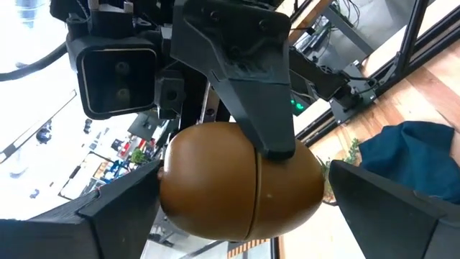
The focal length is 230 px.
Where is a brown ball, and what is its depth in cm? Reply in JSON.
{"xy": [238, 197], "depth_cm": 7.8}
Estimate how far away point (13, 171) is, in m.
3.824
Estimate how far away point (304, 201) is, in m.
0.083
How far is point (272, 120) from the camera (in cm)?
8.3
